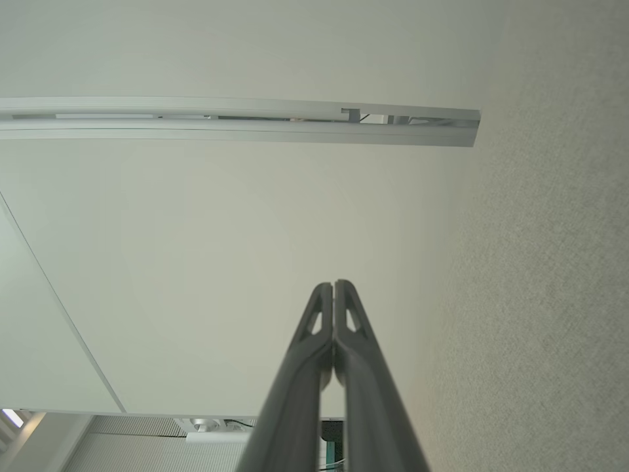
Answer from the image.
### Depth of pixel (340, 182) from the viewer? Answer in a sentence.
The distance between the lens and pixel (340, 182) is 67.0 cm.

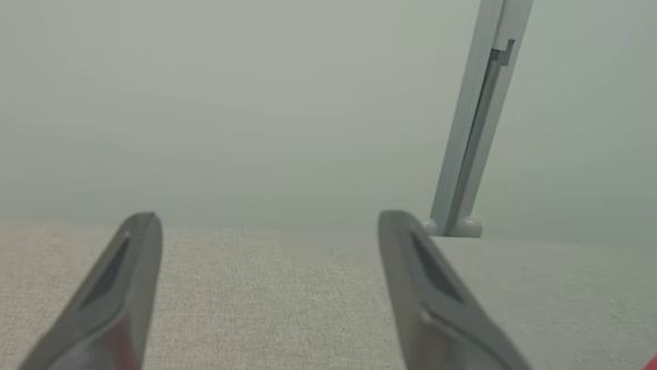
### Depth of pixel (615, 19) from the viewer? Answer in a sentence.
The distance between the lens and pixel (615, 19) is 73.4 cm.

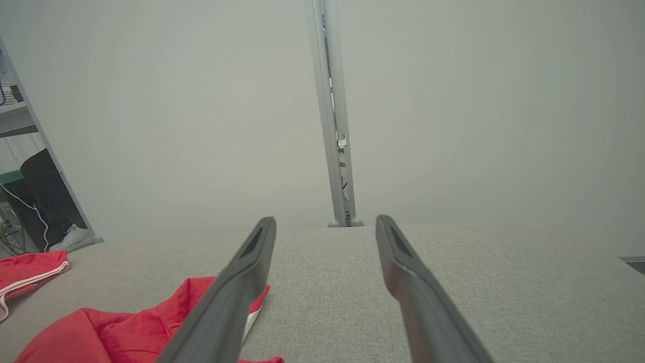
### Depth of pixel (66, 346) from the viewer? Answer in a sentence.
The distance between the lens and pixel (66, 346) is 20.3 cm.

